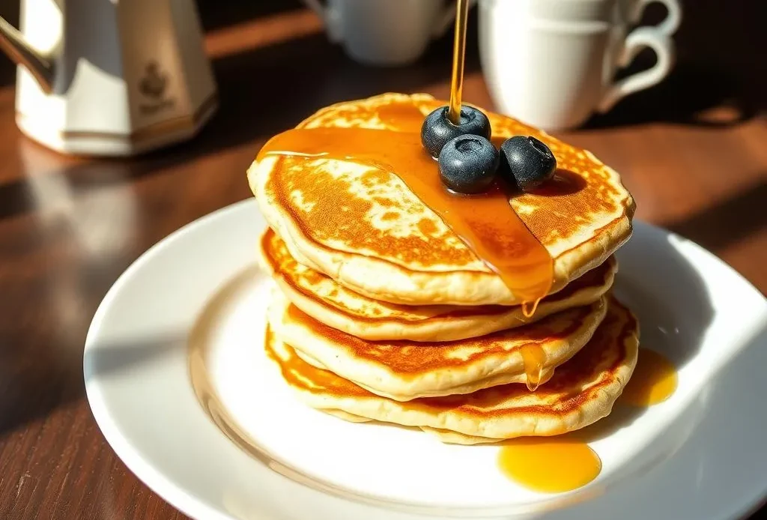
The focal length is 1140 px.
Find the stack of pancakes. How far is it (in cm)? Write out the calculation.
Pixel: (439, 294)
Edge pixels: (261, 238), (635, 355)
Apparent size = sqrt((635 - 261)**2 + (355 - 238)**2) = 392 px
Physical size ~ 10.5 cm
Depth = focal length * physical size / apparent size = 1140 * 10.5 / 392 = 30.5 cm
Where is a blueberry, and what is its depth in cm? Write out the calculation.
Pixel: (450, 130)
Edge pixels: (421, 136), (487, 118)
Apparent size = sqrt((487 - 421)**2 + (136 - 118)**2) = 68 px
Physical size ~ 1.9 cm
Depth = focal length * physical size / apparent size = 1140 * 1.9 / 68 = 31.9 cm
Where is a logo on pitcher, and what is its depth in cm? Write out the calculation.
Pixel: (154, 90)
Edge pixels: (153, 61), (155, 112)
Apparent size = sqrt((155 - 153)**2 + (112 - 61)**2) = 51 px
Physical size ~ 1.9 cm
Depth = focal length * physical size / apparent size = 1140 * 1.9 / 51 = 42.5 cm
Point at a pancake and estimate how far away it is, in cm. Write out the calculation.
Pixel: (410, 231)
Edge pixels: (260, 204), (628, 228)
Apparent size = sqrt((628 - 260)**2 + (228 - 204)**2) = 369 px
Physical size ~ 10.0 cm
Depth = focal length * physical size / apparent size = 1140 * 10.0 / 369 = 30.9 cm
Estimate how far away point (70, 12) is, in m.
0.408
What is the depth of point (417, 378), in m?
0.294
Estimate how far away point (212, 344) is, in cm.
33.5
